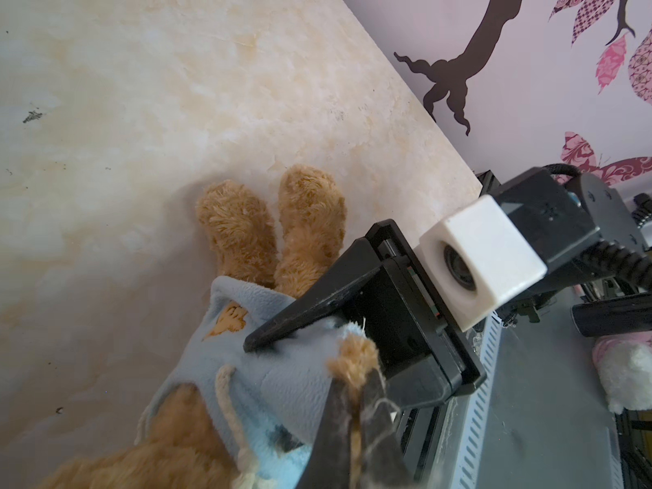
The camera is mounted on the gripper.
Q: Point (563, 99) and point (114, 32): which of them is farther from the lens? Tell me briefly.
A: Probably point (563, 99).
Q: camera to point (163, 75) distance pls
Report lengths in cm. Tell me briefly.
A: About 30.1 cm from the camera.
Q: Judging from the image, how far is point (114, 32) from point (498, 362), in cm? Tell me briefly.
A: Just about 62.0 cm.
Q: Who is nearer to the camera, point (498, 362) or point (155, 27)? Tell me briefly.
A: Point (155, 27), by the look of it.
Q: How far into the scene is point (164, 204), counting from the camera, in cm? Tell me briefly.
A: Looks like 25.9 cm.
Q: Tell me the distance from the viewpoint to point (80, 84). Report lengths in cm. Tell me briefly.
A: 25.9 cm, roughly.
